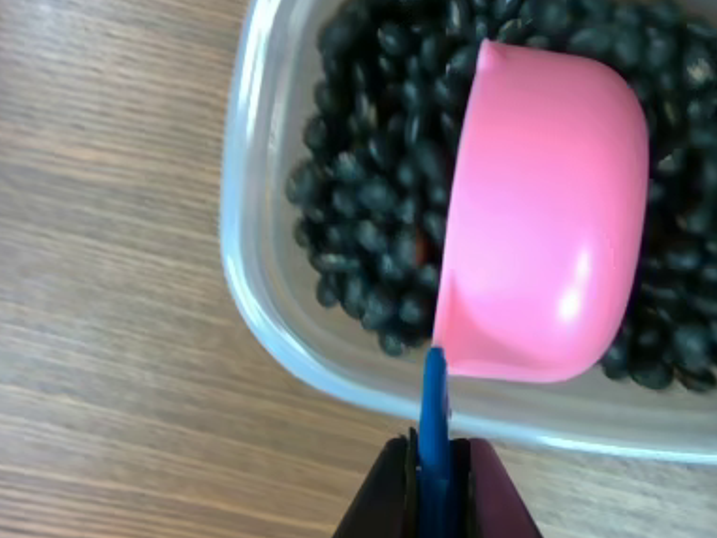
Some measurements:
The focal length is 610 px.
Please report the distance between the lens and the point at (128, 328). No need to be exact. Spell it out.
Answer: two hundred twenty-nine millimetres
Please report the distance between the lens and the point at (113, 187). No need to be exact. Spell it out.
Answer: two hundred thirteen millimetres
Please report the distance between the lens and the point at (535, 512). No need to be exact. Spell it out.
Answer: two hundred thirty-seven millimetres
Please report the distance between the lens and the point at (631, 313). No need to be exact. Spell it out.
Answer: one hundred forty-eight millimetres
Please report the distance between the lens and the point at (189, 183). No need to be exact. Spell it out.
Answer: two hundred nine millimetres
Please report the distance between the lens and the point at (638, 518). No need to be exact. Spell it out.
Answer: two hundred thirty-three millimetres
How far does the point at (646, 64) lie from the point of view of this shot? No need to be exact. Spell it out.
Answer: one hundred thirty-nine millimetres
